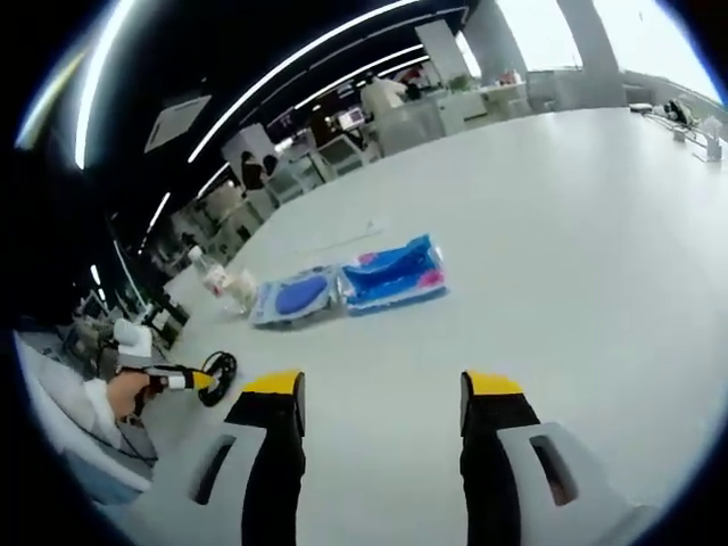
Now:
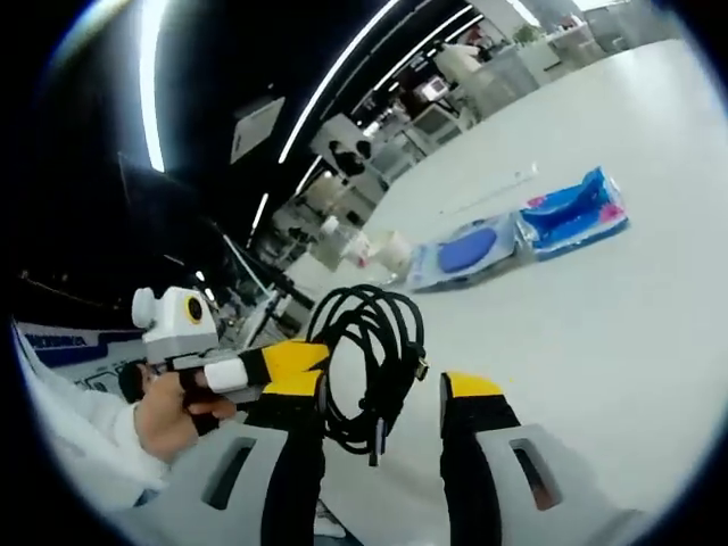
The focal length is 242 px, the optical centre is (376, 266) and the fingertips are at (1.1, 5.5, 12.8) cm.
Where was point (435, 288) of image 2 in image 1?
[267, 326]
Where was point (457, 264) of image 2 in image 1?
[288, 307]
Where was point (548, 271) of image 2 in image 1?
[355, 327]
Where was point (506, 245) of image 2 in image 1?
[327, 297]
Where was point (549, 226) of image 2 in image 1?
[369, 285]
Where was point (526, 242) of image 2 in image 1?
[340, 298]
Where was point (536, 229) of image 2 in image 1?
[354, 286]
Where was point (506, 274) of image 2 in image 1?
[323, 324]
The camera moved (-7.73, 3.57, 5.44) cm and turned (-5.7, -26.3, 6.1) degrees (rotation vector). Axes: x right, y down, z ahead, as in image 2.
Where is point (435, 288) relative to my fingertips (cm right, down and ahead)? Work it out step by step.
Match in image 1: (267, 326)
Lens distortion: too large to triangulate
Depth by eye ~ 36.9 cm
Right of the camera ~ 9.1 cm
Down from the camera ~ 3.5 cm
From the fingertips = (right, down, depth) - fingertips = (9.1, 3.5, 36.9) - (1.1, 5.5, 12.8) = (8.0, -2.0, 24.1) cm
If I closed now, would that point be between the fingertips? no
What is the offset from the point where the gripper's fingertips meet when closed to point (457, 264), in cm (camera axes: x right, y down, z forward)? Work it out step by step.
Match in image 1: (288, 307)
Lens distortion: too large to triangulate
Depth by eye ~ 33.8 cm
Right of the camera ~ 11.7 cm
Down from the camera ~ -0.2 cm
From the fingertips = (right, down, depth) - fingertips = (11.7, -0.2, 33.8) - (1.1, 5.5, 12.8) = (10.6, -5.7, 21.0) cm
If I closed now, would that point be between the fingertips? no
